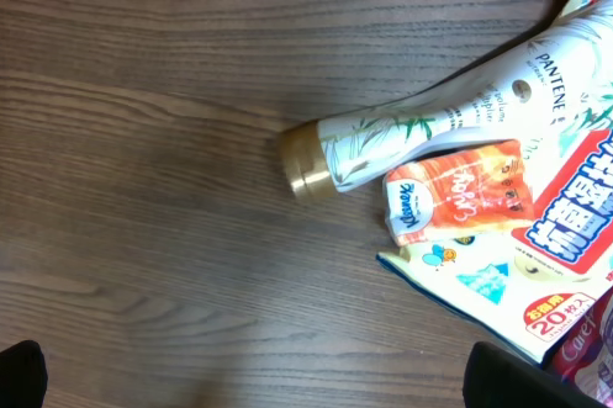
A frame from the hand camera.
Q: In the image seen by the wrist camera, must the arm shift upward or downward to aim at the white Pantene tube at pixel <513, 99>?
A: Nudge it up.
Q: How far left or right of the fingertips is the packet at pixel <459, 195>? No need to be exact.
A: Something like 124 millimetres to the right.
Q: Tell me the along-axis distance from the gripper's tips to the packet at pixel <459, 195>. No need to be exact.
A: Something like 146 millimetres.
Q: Side of the white Pantene tube at pixel <513, 99> with respect to the end effector: left or right?
A: I'm going with right.
